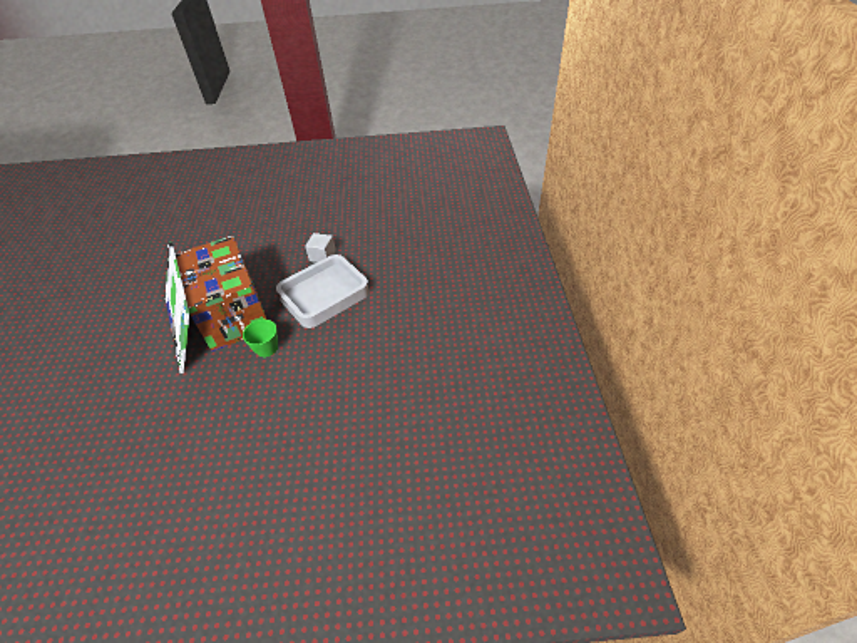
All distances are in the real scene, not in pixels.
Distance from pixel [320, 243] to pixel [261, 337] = 200 mm
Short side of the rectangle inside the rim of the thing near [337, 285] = 88 mm
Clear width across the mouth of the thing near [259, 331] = 46 mm
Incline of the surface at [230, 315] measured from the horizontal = 90°
